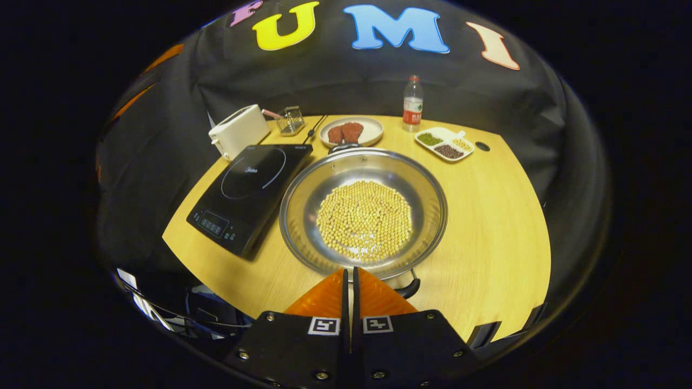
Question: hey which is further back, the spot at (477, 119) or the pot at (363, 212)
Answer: In terms of distance to the camera, between the spot at (477, 119) and the pot at (363, 212) the larger belongs to the spot at (477, 119).

